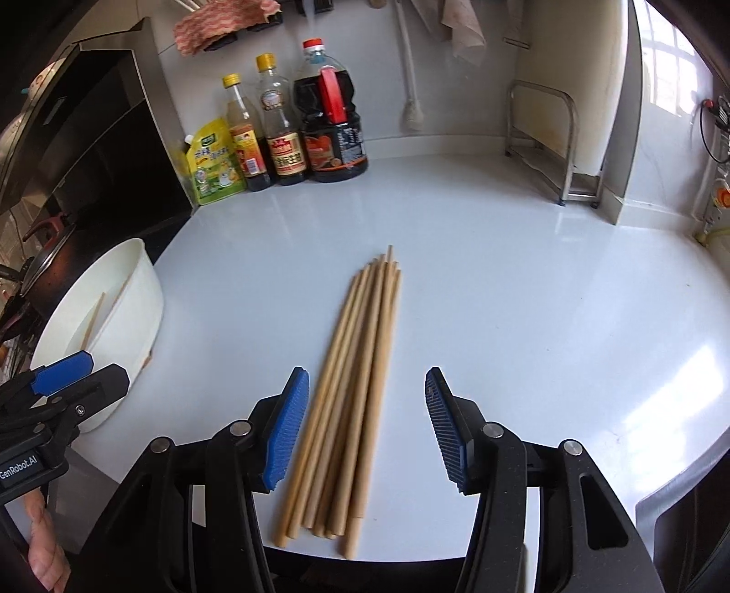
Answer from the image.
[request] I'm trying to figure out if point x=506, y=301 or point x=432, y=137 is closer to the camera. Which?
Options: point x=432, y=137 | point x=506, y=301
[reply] point x=506, y=301
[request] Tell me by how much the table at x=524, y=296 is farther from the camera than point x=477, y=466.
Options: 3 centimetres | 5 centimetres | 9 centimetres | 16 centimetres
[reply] 16 centimetres
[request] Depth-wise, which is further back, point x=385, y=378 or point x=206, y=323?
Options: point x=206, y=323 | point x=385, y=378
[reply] point x=206, y=323
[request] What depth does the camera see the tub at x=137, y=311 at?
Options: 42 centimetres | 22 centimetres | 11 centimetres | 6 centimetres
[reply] 22 centimetres
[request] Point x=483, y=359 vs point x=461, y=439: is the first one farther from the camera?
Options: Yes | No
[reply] Yes
